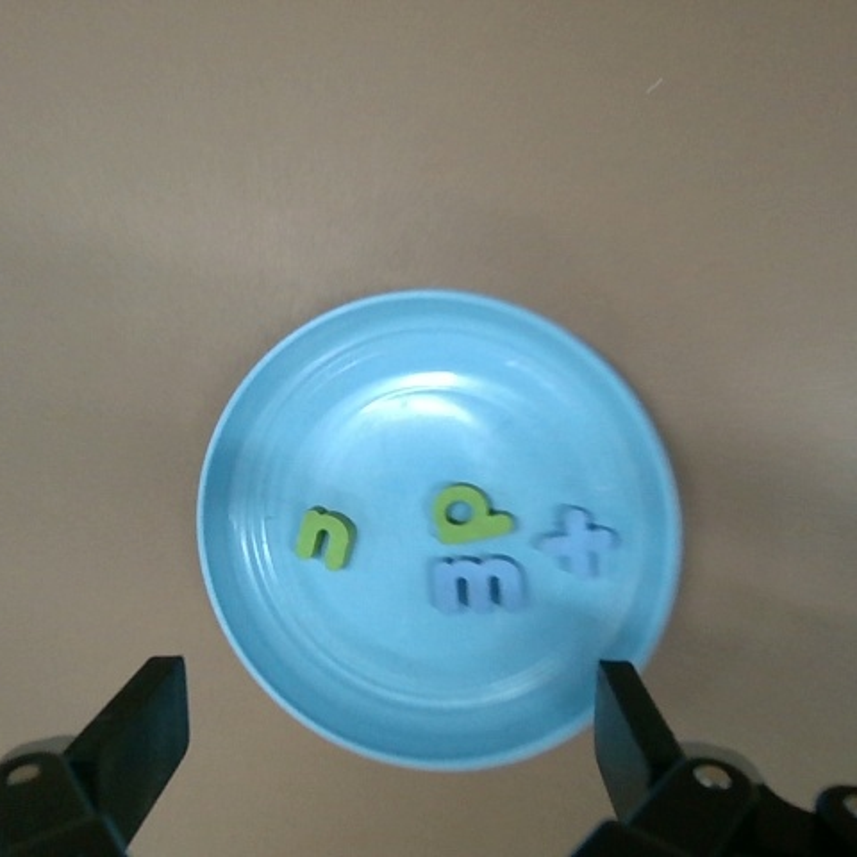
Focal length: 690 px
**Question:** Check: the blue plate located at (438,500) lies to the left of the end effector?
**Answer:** No.

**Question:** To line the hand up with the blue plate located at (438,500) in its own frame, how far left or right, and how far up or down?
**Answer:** It's 0.5 in right and 0.9 in up in the gripper's frame.

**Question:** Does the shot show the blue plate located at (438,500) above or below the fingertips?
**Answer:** In the shot, the blue plate located at (438,500) is above the fingertips.

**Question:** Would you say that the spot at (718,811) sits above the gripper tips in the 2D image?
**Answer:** No.

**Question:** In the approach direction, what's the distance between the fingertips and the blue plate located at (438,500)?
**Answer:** That'd be 5.1 in.

